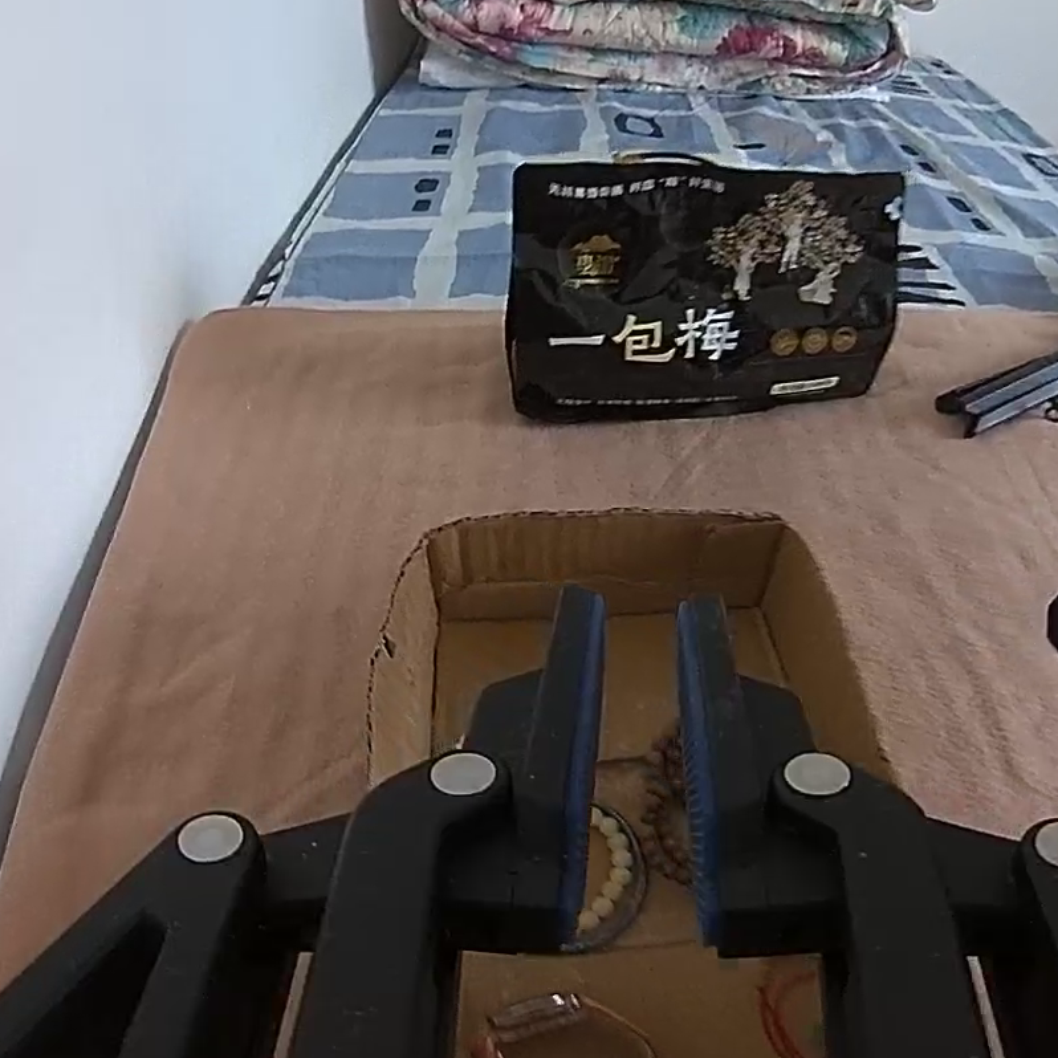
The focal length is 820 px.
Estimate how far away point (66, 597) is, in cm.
34.2
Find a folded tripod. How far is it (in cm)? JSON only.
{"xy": [1036, 387], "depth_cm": 51.8}
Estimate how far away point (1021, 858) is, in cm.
6.3
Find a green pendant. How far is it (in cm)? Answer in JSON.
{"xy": [800, 1025], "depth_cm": 22.2}
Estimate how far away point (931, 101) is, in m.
1.186
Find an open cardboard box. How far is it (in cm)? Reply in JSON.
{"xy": [800, 587], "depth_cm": 33.2}
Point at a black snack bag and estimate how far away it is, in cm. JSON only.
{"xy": [707, 296], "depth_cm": 45.8}
